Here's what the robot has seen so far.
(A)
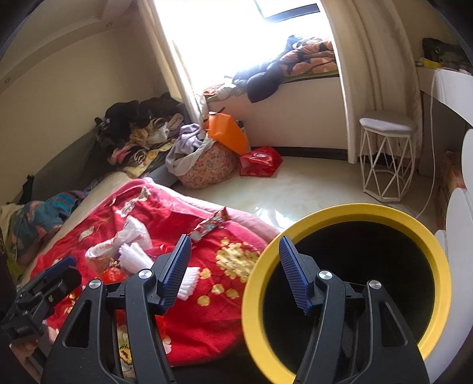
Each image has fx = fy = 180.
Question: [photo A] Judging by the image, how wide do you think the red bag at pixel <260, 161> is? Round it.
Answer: 37 centimeters

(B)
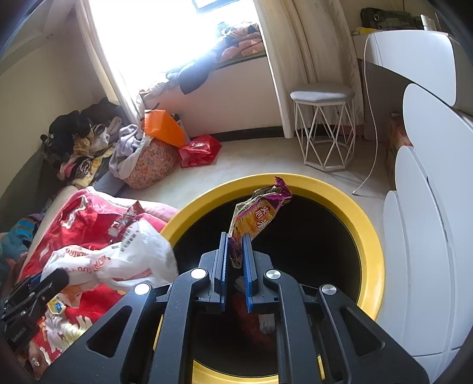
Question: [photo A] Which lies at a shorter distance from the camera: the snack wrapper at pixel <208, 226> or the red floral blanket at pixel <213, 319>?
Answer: The red floral blanket

